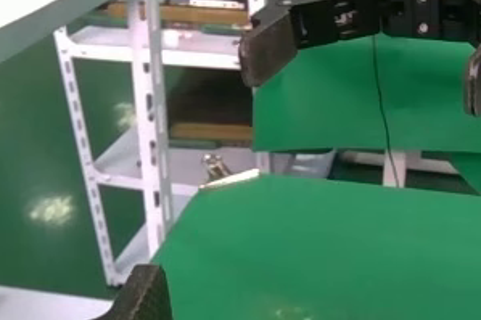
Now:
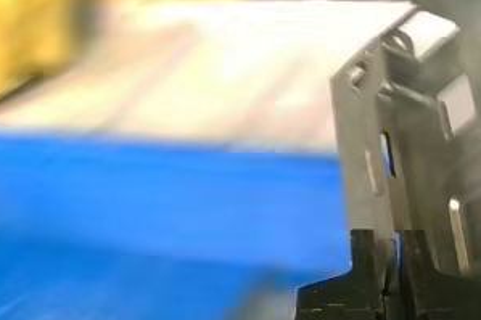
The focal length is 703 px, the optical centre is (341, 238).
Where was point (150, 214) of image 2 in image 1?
out of view
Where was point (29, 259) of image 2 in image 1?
out of view
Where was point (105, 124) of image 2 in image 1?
out of view
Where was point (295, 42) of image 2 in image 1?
out of view
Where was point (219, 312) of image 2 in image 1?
out of view
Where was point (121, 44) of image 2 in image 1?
out of view
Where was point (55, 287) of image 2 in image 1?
out of view
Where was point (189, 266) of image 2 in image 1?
out of view
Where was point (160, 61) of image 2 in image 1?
out of view
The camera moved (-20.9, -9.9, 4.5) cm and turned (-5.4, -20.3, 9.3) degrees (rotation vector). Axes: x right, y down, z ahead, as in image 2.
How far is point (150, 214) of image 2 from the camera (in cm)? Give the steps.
Match in image 1: out of view, so can't triangulate
Depth by eye ≈ 36.4 cm
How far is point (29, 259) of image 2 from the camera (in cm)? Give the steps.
Match in image 1: out of view, so can't triangulate
Depth by eye ≈ 38.5 cm
